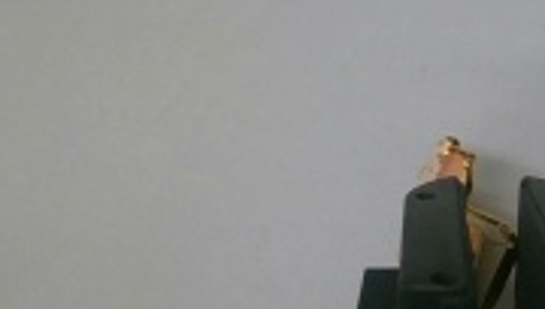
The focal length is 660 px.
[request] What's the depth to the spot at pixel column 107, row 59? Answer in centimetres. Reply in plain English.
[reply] The spot at pixel column 107, row 59 lies at roughly 22.4 cm from the camera.
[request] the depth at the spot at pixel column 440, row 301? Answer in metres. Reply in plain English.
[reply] The camera sees the spot at pixel column 440, row 301 at a depth of 0.069 m.
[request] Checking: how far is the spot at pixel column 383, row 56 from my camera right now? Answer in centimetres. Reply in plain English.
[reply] The spot at pixel column 383, row 56 is at a depth of 15.7 cm.
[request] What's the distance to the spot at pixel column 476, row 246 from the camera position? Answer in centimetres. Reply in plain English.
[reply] The range from the camera to the spot at pixel column 476, row 246 is 9.5 cm.
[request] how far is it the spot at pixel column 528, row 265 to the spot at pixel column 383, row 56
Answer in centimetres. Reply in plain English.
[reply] As the crow flies, the spot at pixel column 528, row 265 to the spot at pixel column 383, row 56 is 8.3 cm.
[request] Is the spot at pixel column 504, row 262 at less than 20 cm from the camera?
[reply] Yes.
